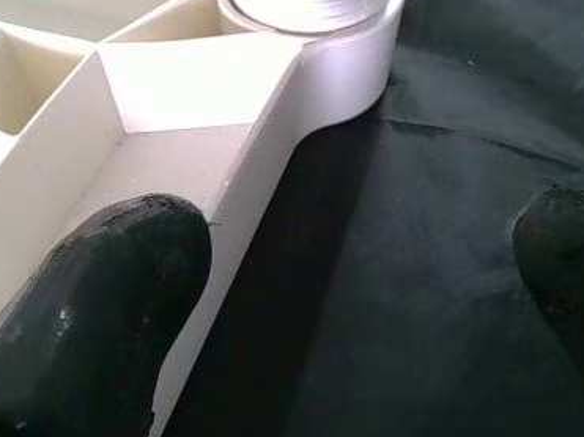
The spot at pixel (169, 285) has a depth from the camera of 85 mm.
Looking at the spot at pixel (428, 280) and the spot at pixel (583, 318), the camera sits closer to the spot at pixel (583, 318).
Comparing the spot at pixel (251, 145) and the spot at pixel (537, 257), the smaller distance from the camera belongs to the spot at pixel (537, 257).
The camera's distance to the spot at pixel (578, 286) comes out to 83 mm.
